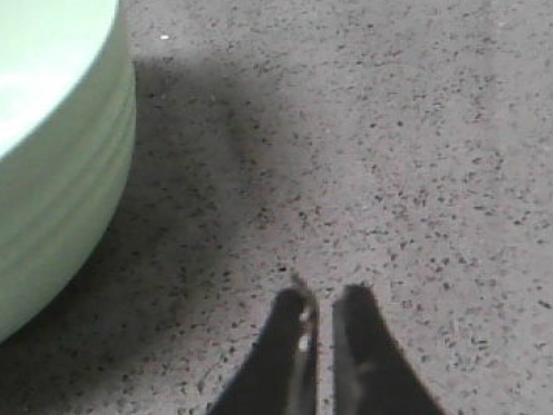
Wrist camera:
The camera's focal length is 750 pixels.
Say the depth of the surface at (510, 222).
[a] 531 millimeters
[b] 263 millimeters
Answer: [b]
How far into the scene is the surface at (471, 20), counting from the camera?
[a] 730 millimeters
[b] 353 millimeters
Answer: [b]
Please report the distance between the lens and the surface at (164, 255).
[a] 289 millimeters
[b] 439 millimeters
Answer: [a]
